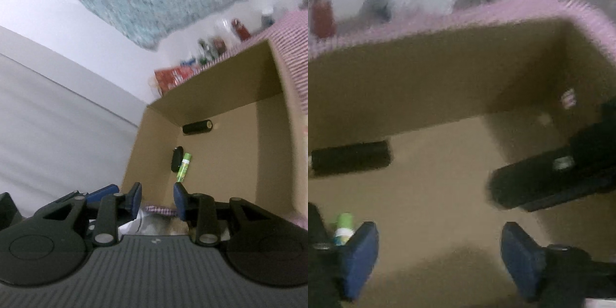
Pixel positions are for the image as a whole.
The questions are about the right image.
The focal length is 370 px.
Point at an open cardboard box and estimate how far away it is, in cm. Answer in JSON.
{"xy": [416, 68], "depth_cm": 32.9}
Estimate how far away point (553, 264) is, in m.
0.093
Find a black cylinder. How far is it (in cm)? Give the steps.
Position in the image: (350, 157)
Edges: (308, 164), (391, 152)
Size in pixels = sqrt((391 - 308)^2 + (164 - 152)^2) = 84 px
Actual size: about 8.1 cm
Distance = focal length * actual size / size in pixels = 370 * 8.1 / 84 = 35.7 cm
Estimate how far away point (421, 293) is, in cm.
27.3
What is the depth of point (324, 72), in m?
0.301
